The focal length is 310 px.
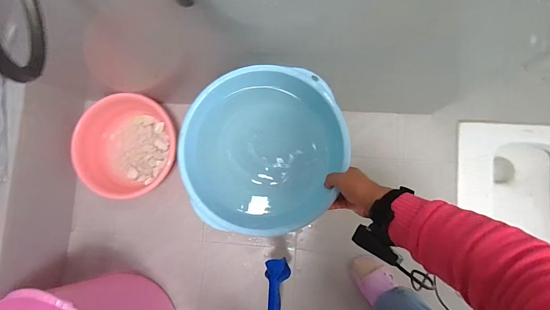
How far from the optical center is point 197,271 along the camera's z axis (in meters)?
0.998

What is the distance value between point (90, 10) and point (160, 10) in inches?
7.75

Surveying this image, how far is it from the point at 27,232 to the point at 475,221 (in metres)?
1.077

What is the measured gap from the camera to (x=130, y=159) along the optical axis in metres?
1.006

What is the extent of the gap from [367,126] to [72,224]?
1053 millimetres

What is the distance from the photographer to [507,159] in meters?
1.124

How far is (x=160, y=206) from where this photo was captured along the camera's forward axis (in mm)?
999

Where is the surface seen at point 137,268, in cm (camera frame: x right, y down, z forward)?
(-44.7, 36.7, 99.8)

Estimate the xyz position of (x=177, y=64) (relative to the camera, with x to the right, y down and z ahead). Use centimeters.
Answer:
(-34.5, -32.1, 109.0)

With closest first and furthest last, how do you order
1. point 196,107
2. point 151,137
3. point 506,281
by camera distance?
point 506,281 → point 196,107 → point 151,137

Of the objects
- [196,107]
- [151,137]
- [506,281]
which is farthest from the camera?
[151,137]

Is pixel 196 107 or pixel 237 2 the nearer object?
pixel 196 107

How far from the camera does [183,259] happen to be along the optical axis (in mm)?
1003

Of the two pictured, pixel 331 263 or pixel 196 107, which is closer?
pixel 196 107

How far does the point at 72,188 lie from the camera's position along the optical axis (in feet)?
3.310

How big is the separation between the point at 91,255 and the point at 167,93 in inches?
25.00

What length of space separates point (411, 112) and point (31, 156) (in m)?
1.135

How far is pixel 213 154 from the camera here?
610mm

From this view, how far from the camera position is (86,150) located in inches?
37.80

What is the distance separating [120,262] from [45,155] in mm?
483

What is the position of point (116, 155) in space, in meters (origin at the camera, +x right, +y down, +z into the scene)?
(-0.524, 0.003, 1.011)

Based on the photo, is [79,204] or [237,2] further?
[79,204]

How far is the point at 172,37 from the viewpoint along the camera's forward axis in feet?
3.417
